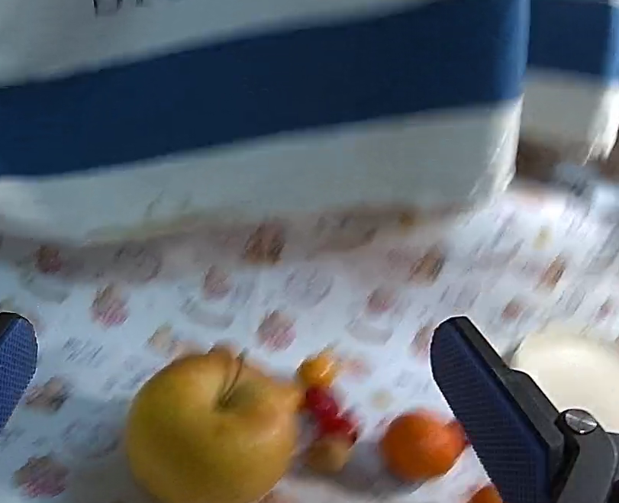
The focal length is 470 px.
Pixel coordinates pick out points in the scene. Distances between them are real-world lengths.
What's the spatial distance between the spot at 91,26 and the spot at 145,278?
approx. 19.4 cm
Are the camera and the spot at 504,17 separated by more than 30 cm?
no
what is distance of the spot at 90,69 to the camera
approx. 23.5 cm
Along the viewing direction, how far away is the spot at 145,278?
approx. 34.6 cm
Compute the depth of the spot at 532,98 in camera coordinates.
approx. 30.0 cm
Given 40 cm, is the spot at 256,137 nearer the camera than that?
yes
